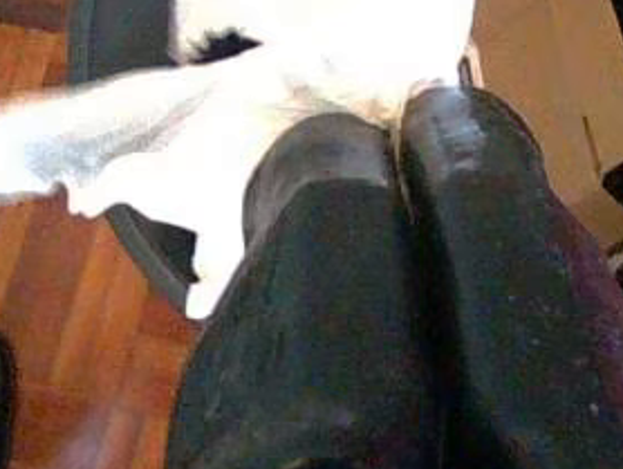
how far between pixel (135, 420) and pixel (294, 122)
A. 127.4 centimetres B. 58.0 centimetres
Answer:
B. 58.0 centimetres
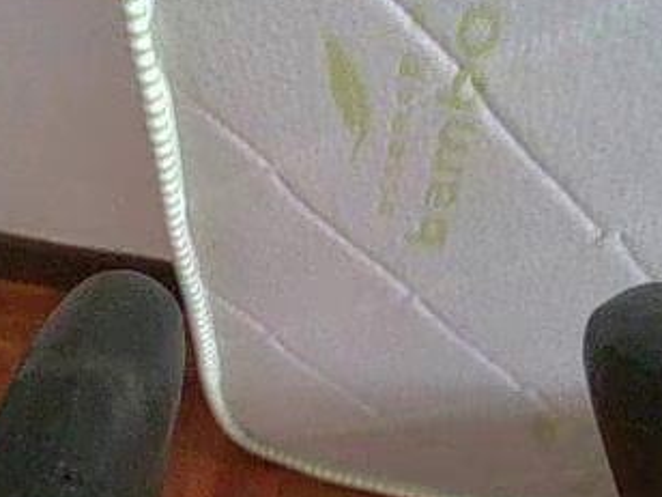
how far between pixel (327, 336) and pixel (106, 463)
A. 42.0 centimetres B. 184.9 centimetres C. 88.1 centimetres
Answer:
A. 42.0 centimetres
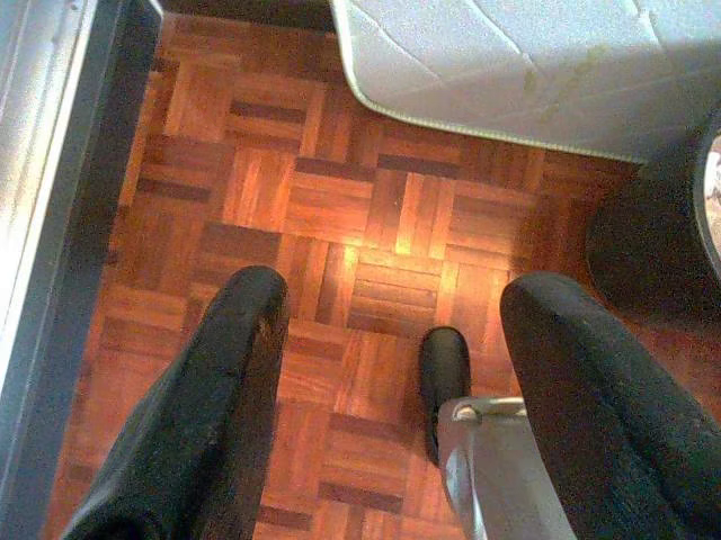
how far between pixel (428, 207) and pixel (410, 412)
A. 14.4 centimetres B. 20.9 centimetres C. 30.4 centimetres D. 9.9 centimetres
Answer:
C. 30.4 centimetres
